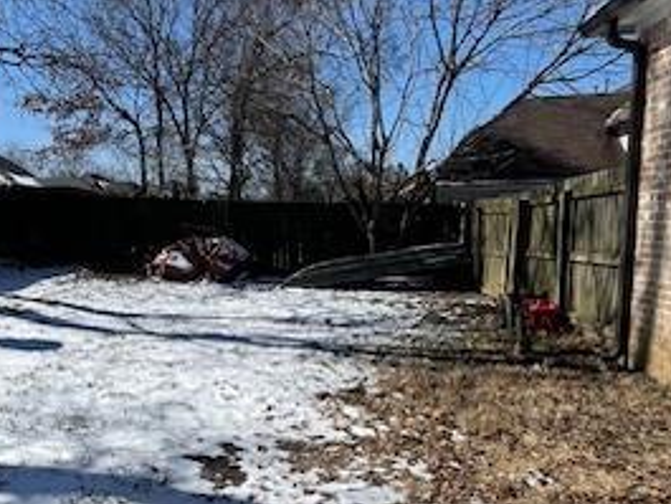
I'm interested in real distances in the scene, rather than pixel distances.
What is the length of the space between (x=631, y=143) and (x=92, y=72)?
18.3m

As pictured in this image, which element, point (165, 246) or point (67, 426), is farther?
point (165, 246)

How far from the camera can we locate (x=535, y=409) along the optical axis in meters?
5.31

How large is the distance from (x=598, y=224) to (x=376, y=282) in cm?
619

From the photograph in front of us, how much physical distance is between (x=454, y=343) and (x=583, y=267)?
1487mm

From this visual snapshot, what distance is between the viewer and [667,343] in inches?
241

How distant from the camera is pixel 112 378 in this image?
18.7 ft

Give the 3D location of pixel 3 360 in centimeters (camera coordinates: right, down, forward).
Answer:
(-273, 89, 615)

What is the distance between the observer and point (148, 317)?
9.09 m

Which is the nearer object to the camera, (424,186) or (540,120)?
(424,186)

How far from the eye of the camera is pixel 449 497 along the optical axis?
11.8ft

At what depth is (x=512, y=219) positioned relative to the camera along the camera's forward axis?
11096mm

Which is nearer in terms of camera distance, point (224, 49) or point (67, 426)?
point (67, 426)

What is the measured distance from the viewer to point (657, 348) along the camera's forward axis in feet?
20.6

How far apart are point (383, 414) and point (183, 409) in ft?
4.10

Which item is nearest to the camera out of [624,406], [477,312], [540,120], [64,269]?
[624,406]

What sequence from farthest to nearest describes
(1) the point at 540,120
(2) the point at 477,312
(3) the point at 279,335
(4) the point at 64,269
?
(1) the point at 540,120
(4) the point at 64,269
(2) the point at 477,312
(3) the point at 279,335

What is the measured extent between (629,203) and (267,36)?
38.3ft

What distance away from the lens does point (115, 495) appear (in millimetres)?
3363

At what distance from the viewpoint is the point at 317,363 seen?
22.0ft

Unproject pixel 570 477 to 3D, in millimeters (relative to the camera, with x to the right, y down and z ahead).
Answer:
(1070, 1071, 3974)

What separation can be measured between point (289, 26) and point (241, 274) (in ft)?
16.8

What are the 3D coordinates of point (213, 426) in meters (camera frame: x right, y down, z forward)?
(-0.71, 1.02, 4.55)
